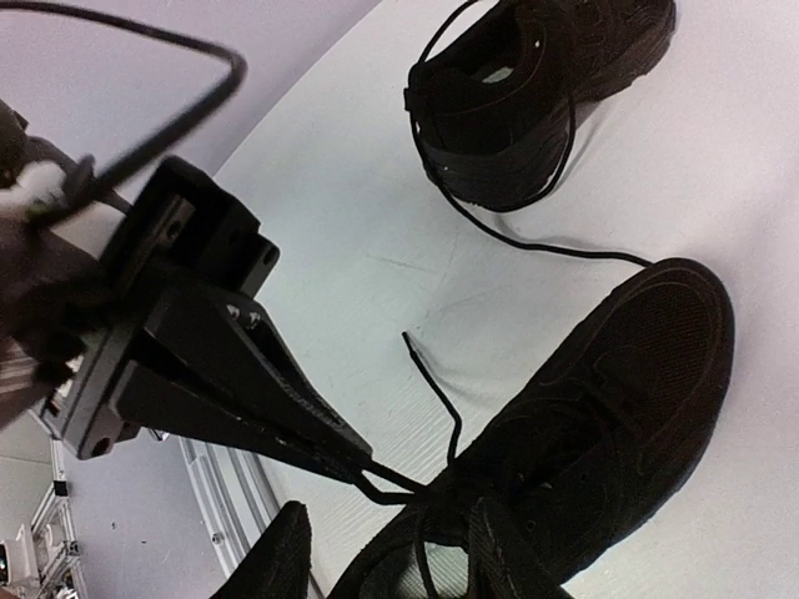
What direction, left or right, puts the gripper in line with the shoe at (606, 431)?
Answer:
From the hand's current position, the shoe at (606, 431) is to the right.
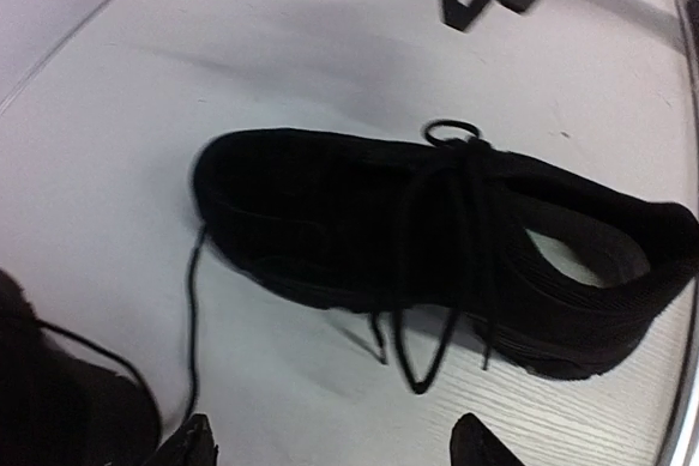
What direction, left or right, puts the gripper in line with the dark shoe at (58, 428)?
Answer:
From the hand's current position, the dark shoe at (58, 428) is to the left.
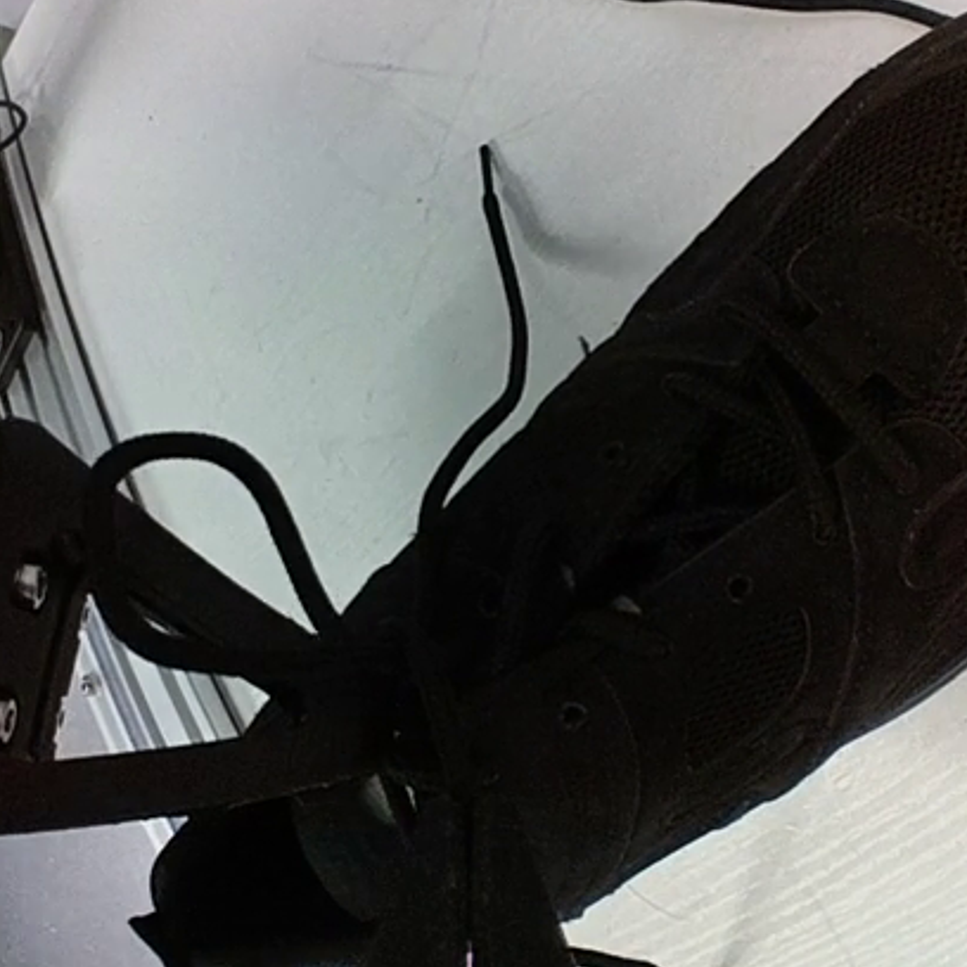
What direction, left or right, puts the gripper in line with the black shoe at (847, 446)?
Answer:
From the hand's current position, the black shoe at (847, 446) is to the right.
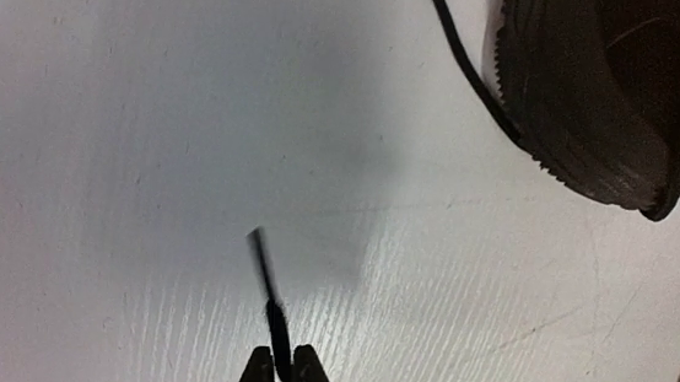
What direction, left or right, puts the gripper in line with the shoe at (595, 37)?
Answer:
From the hand's current position, the shoe at (595, 37) is to the right.
